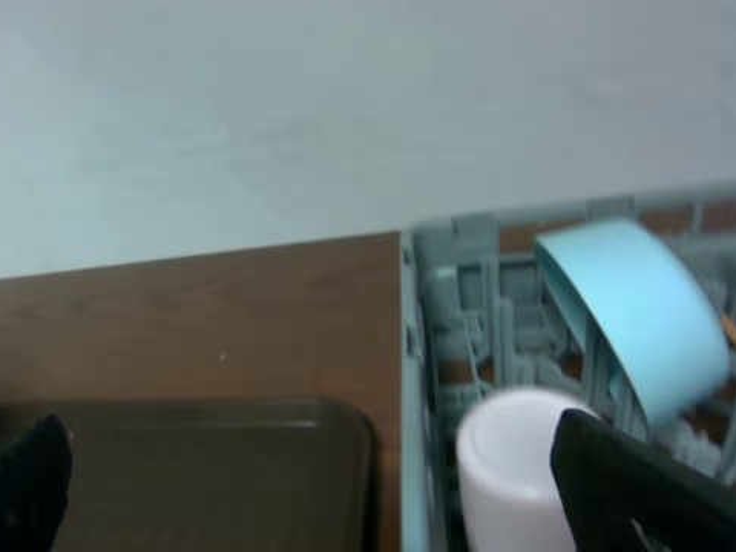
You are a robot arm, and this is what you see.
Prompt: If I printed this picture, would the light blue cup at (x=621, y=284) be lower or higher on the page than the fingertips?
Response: The light blue cup at (x=621, y=284) is higher in the picture.

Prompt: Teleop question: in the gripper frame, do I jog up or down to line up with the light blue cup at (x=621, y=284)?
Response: Go down.

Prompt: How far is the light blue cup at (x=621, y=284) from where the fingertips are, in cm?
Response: It's 20.6 centimeters.

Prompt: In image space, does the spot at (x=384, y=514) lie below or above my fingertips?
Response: The spot at (x=384, y=514) appears below the fingertips in the frame.

